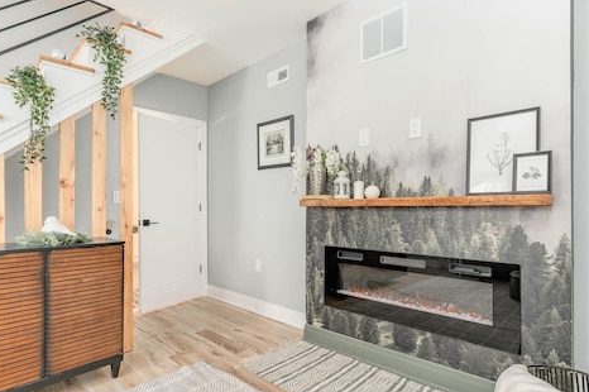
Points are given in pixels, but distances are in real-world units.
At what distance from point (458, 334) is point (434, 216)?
739 mm

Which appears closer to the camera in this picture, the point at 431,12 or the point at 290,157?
the point at 431,12

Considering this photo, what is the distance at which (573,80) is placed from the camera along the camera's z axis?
176 centimetres

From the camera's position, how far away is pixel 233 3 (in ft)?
9.09

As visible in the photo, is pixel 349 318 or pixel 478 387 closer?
pixel 478 387

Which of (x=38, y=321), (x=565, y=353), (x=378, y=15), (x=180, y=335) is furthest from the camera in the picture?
(x=180, y=335)

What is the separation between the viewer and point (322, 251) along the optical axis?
9.41 ft

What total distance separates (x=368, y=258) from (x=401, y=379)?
839 millimetres

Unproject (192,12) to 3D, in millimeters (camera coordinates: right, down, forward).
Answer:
(-824, -1497, 2897)

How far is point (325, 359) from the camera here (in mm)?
2539

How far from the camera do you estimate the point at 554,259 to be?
170cm

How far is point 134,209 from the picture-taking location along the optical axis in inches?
154

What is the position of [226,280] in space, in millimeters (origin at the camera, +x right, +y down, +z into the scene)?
(-798, 1010, 4099)

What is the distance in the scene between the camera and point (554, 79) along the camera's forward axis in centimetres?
176

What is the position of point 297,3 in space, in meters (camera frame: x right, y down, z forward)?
(0.03, -1.53, 2.80)

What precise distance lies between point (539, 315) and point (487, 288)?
280mm

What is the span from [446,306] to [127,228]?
2414 millimetres

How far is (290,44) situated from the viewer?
136 inches

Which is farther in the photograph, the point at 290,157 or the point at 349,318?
the point at 290,157

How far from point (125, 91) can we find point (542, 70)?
2.82 m

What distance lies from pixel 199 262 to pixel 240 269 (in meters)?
0.73

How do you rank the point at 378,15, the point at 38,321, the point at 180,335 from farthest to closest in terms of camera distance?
the point at 180,335, the point at 378,15, the point at 38,321

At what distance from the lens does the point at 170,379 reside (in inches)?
89.4
